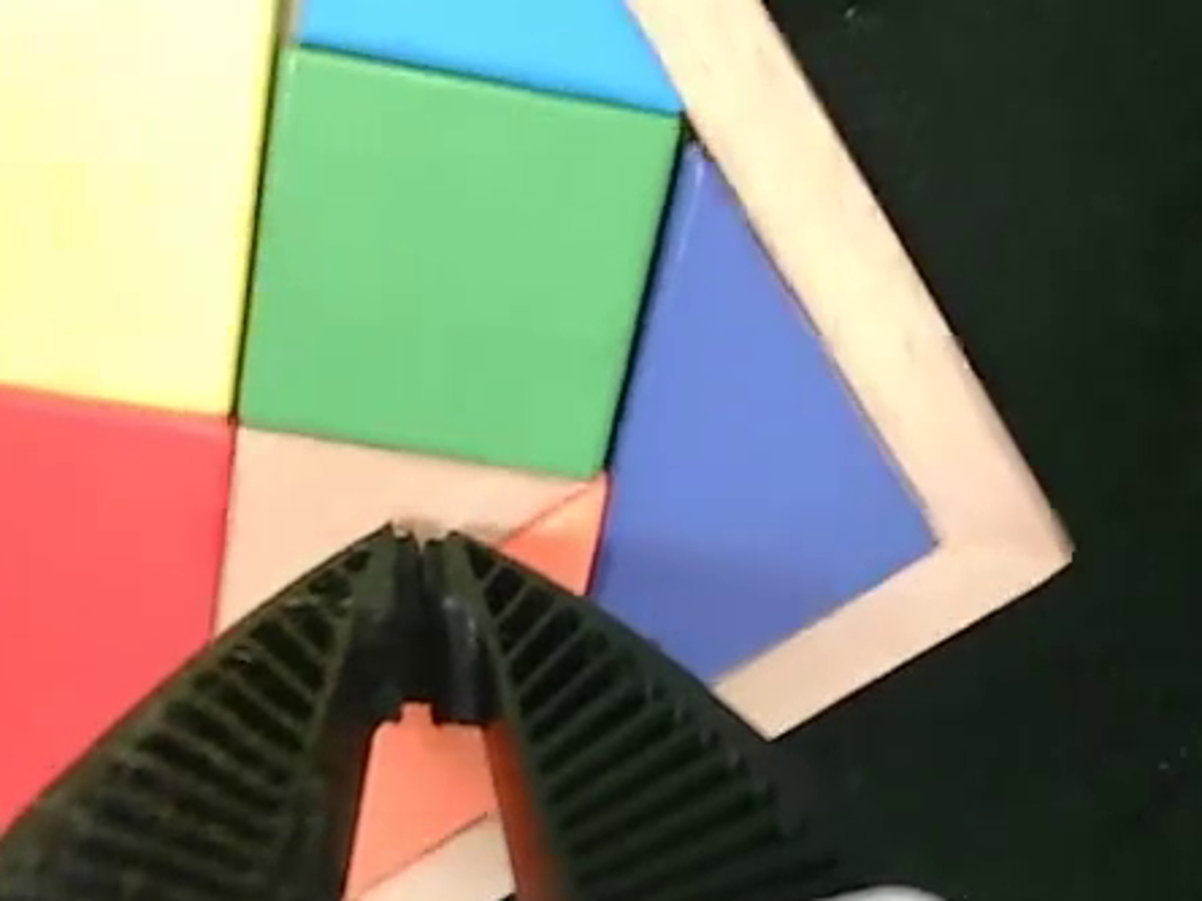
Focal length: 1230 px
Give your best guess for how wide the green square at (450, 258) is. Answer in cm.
The green square at (450, 258) is roughly 3.7 centimeters across.
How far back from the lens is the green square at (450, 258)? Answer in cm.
In camera coordinates, the green square at (450, 258) has a depth of 11.5 centimeters.
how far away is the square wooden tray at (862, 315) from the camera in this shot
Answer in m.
In this image, the depth of the square wooden tray at (862, 315) is roughly 0.118 meters.
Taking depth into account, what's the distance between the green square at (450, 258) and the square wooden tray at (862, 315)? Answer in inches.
Going straight from the green square at (450, 258) to the square wooden tray at (862, 315) covers 1.6 inches.
